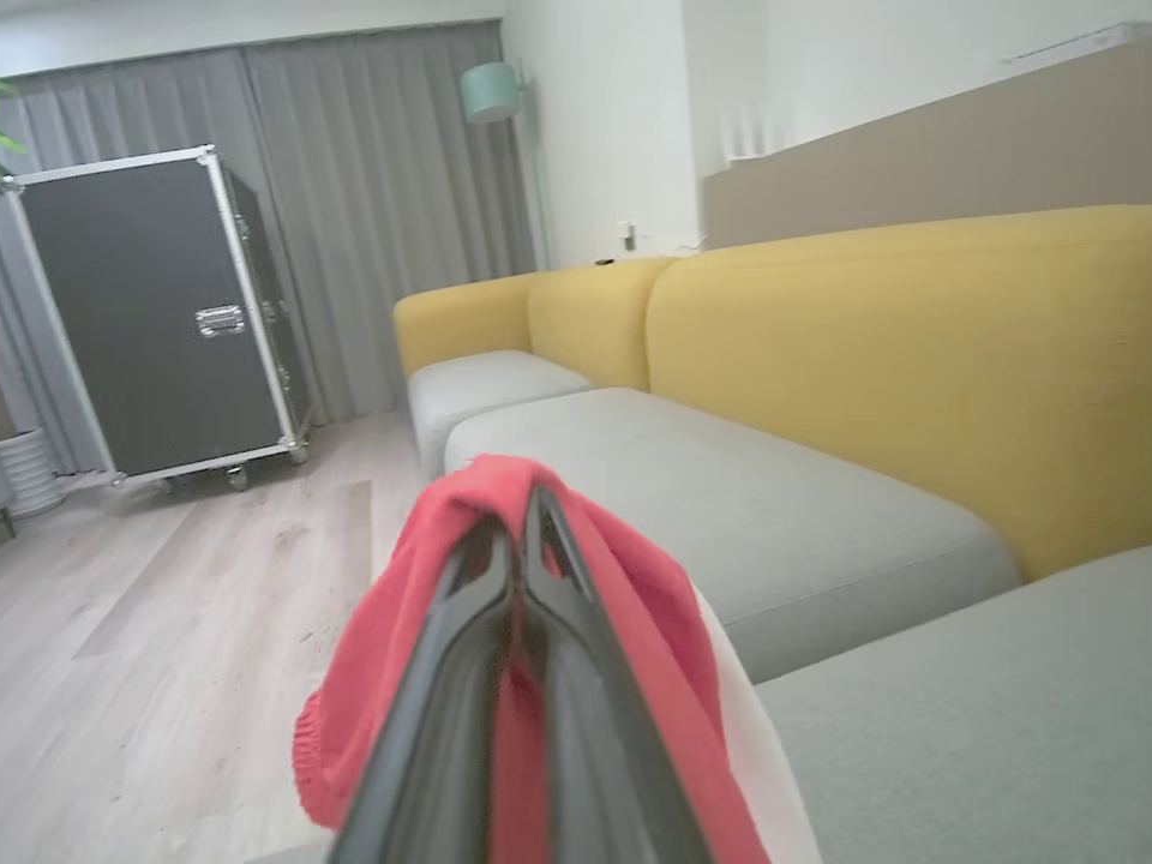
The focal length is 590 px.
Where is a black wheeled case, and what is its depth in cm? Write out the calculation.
Location: (141, 324)
Edge pixels: (111, 161), (211, 470)
Apparent size = √((211 − 111)² + (470 − 161)²) = 325 px
Physical size ≈ 115.4 cm
Distance = focal length × physical size ÷ apparent size = 590 × 115.4 ÷ 325 = 209.5 cm
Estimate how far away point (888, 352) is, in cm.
85.6
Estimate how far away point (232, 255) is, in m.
2.176
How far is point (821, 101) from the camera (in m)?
1.576
